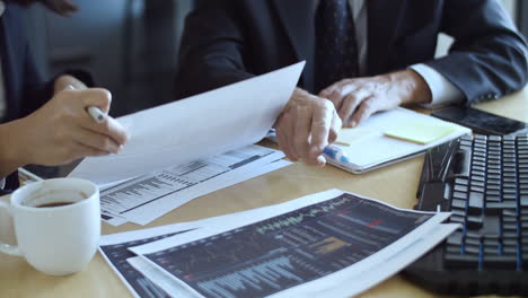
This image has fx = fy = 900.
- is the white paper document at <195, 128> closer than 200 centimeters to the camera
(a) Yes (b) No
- a
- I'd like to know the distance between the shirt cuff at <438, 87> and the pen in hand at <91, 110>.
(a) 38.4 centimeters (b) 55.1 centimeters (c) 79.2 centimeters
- b
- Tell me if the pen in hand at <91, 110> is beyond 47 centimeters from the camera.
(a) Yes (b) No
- a
